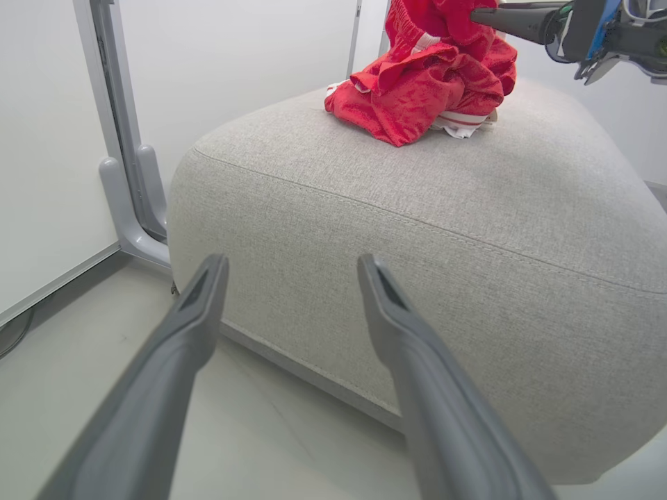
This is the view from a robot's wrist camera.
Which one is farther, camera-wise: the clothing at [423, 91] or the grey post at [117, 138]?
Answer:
grey post
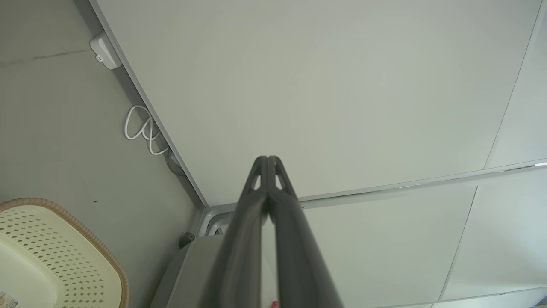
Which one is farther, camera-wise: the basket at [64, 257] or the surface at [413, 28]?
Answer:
surface at [413, 28]
